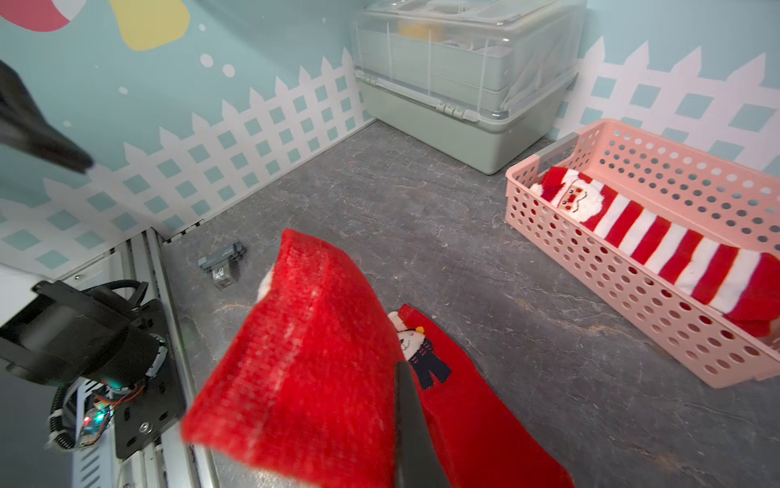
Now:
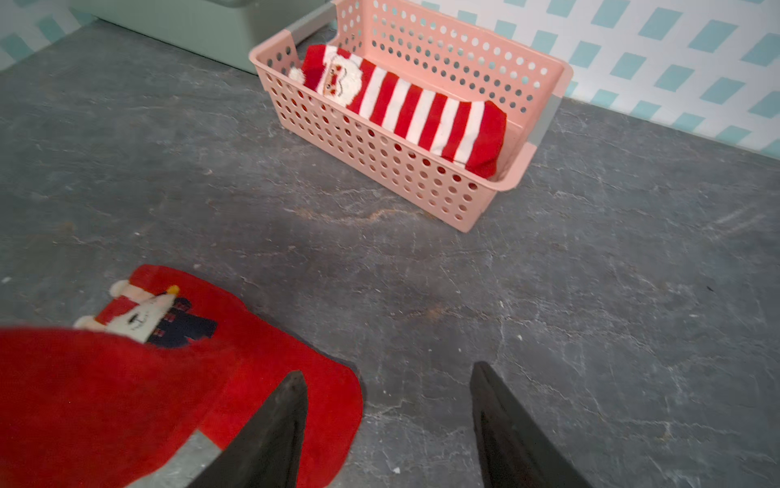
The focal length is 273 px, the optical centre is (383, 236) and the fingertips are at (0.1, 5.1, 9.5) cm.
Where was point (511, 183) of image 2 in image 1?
out of view
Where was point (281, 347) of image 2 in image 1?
[503, 417]
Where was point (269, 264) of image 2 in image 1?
[489, 337]
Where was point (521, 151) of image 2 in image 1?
out of view
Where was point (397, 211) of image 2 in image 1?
[619, 332]
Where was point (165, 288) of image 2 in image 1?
[415, 326]
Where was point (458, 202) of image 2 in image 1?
[717, 356]
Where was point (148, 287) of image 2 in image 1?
[405, 321]
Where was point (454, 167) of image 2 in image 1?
[718, 318]
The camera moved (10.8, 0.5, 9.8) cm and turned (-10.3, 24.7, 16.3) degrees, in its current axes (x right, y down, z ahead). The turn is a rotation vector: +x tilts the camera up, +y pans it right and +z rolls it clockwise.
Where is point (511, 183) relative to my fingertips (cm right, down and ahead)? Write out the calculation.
In image 1: out of view, so can't triangulate
Depth ≈ 22.0 cm
Right of the camera ≈ 10.3 cm
Down from the camera ≈ -4.0 cm
Offset = (right, down, depth) - fingertips = (10.3, -4.0, 22.0) - (0.1, 5.1, 9.5) = (10.2, -9.1, 12.5) cm
If I closed now, would that point be between the fingertips? no
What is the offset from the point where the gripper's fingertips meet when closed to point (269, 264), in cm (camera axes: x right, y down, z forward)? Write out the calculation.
In image 1: (489, 337)
Lens distortion: small
Corrected for the turn = (489, 337) rotated by (10.3, -24.7, -16.3) degrees = (380, 265)
Parallax in x = 380 - 269 = 111 px
Pixels from centre = 380 - 383 = -3 px
Depth = (focal length · move right - pixels from centre · move ahead) / parallax = (273 · 10.8 - (-3) · 9.8) / 111 = (2948.4 - (-29.4)) / 111 = 2977.8 / 111 = 26.8 cm
Right of the camera ≈ -11.2 cm
Down from the camera ≈ 2.5 cm
Offset = (right, down, depth) - fingertips = (-11.2, 2.5, 26.8) - (0.1, 5.1, 9.5) = (-11.3, -2.6, 17.3) cm
If I closed now, would that point be between the fingertips? no
